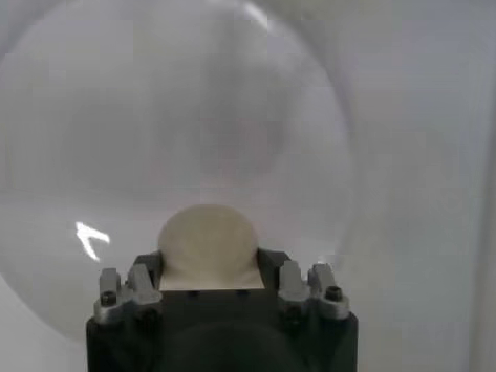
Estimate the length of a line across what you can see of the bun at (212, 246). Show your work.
Real size ≈ 6.3 cm
Opposite edges: (158, 248), (257, 245)
Size in pixels = √((257 − 158)² + (248 − 245)²) = 99 px
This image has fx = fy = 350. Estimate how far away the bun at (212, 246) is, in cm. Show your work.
Distance = focal length × real size / size in pixels = 350 × 6.3 / 99 = 22.3 cm
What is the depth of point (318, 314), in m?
0.152
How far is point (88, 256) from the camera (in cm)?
30.2
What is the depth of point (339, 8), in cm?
31.5
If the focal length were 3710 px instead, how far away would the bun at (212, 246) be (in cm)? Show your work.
Distance = focal length × real size / size in pixels = 3710 × 6.3 / 99 = 236.1 cm
